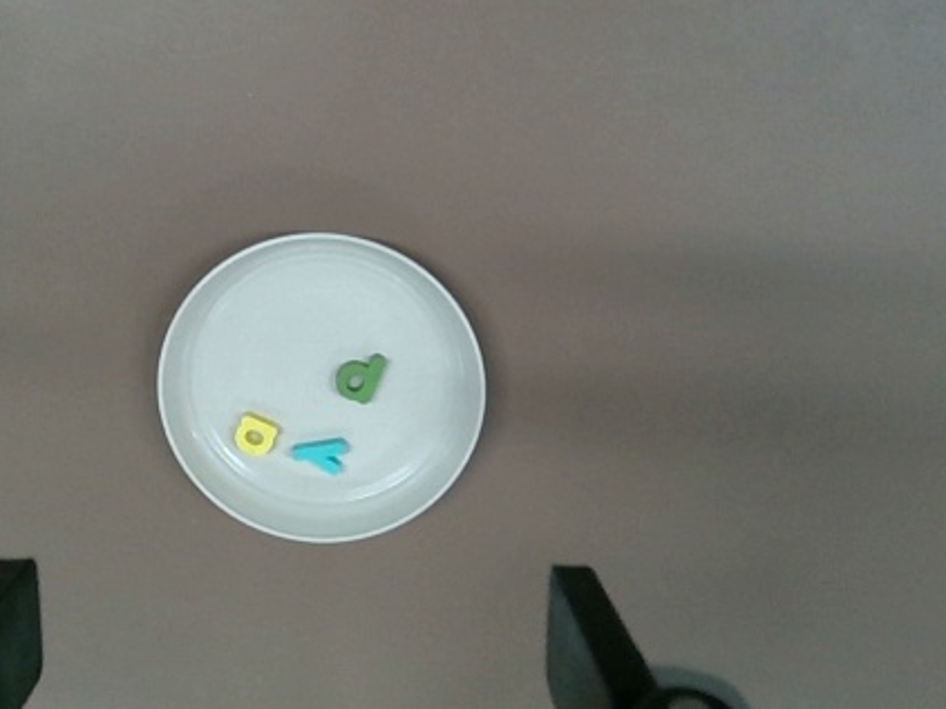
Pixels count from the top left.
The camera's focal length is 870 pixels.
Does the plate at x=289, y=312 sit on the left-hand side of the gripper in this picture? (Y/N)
Y
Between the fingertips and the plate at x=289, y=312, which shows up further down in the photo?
the fingertips
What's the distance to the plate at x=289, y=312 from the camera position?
about 53.3 centimetres
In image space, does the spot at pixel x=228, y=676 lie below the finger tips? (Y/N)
Y
